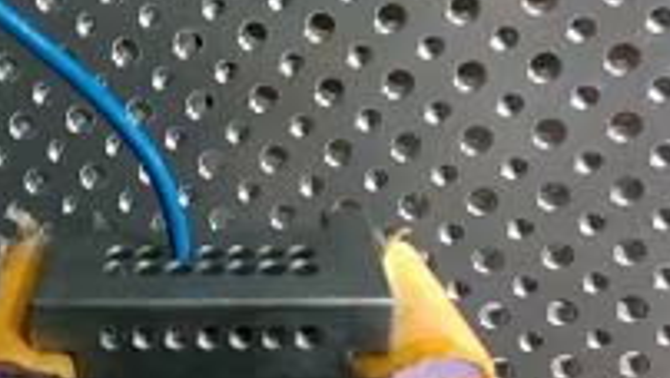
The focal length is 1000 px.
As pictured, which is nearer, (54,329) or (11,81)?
(54,329)

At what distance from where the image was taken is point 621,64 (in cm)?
29.3

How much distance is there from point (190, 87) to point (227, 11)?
1.06 inches

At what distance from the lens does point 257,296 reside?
0.11m

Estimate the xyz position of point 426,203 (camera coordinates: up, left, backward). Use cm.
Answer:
(-0.4, -2.8, -31.5)

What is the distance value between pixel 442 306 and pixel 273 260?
0.02 metres

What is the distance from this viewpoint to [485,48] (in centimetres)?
29.0

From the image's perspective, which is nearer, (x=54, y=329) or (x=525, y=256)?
(x=54, y=329)

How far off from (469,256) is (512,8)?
0.08 meters

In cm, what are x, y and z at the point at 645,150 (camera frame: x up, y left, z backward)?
(1.1, -8.7, -30.1)

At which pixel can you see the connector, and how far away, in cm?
(213, 300), 11.1 cm

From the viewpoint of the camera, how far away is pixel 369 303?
11.2 centimetres

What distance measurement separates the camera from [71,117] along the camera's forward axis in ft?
1.02

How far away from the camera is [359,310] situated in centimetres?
11.2

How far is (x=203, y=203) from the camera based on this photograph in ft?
1.04

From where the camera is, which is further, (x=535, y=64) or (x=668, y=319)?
(x=668, y=319)

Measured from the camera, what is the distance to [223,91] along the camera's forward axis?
0.30 m

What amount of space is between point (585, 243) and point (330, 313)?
0.22m
